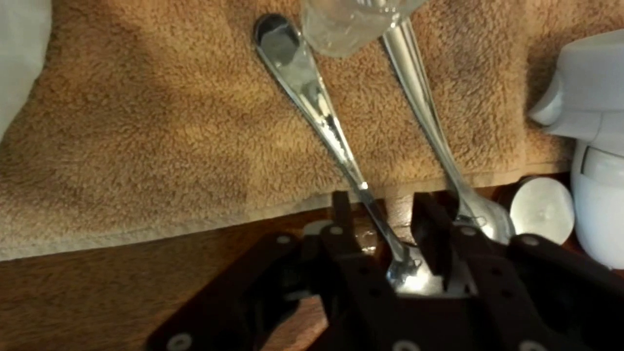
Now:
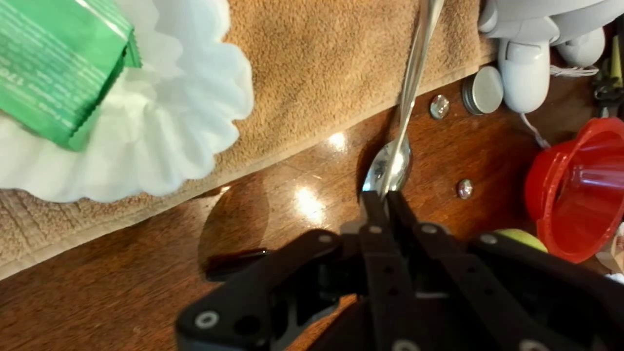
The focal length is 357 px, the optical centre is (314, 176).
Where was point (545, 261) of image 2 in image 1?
on the gripper
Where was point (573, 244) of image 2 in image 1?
out of view
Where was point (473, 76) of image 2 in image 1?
[511, 188]
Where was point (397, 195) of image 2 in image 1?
on the gripper
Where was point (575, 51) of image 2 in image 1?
out of view
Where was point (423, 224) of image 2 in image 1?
on the gripper
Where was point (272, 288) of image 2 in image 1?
on the gripper
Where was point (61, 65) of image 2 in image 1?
out of view
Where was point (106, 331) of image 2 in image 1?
out of view
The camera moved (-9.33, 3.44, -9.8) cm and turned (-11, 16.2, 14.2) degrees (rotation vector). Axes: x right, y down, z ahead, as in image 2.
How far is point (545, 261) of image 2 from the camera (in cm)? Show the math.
Same point in image 1: it moves with the camera, so can't triangulate
Depth: about 10.9 cm
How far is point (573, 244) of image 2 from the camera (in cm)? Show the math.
Same point in image 1: out of view, so can't triangulate
Depth: about 37.1 cm
